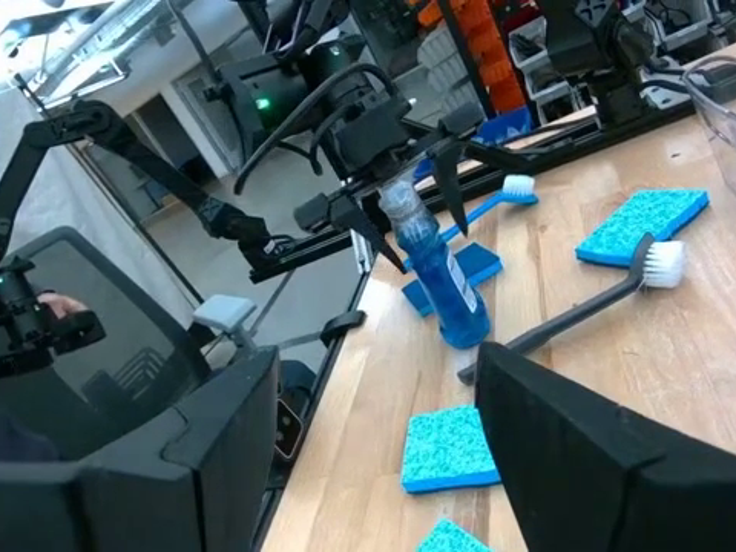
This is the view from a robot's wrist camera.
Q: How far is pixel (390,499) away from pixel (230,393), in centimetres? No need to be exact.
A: ~33 cm
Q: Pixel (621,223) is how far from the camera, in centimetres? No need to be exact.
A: ~49 cm
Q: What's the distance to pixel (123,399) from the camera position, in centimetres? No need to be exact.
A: ~122 cm
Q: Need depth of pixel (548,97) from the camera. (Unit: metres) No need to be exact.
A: ~2.18 m
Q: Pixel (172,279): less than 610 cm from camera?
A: yes
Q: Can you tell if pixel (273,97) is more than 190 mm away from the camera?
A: yes
